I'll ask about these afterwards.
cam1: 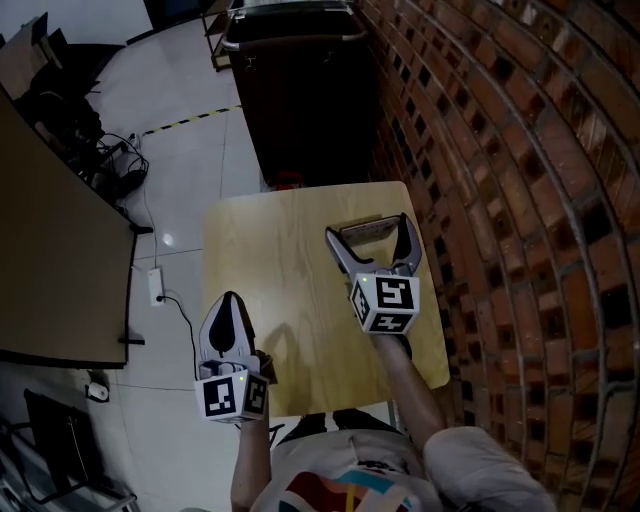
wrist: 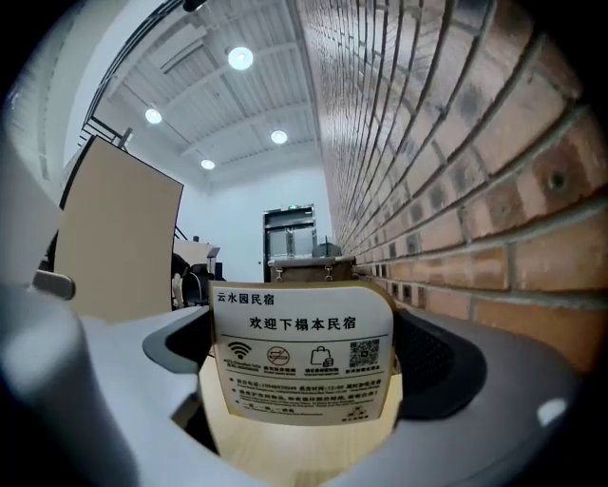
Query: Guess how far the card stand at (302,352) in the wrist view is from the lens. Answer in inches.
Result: roughly 2.7 inches
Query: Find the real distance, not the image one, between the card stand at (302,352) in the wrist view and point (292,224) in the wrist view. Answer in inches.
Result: roughly 189.1 inches
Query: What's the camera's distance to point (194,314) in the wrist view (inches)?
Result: roughly 2.6 inches
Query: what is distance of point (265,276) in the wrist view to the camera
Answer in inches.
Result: roughly 181.9 inches
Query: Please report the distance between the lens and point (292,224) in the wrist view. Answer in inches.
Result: roughly 189.7 inches
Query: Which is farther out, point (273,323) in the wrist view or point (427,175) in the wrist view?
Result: point (427,175) in the wrist view
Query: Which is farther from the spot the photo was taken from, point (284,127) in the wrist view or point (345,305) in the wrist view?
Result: point (284,127) in the wrist view
